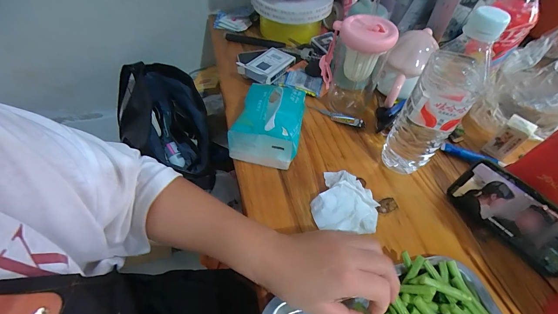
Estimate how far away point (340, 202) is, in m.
0.364
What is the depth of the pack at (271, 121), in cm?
42.7
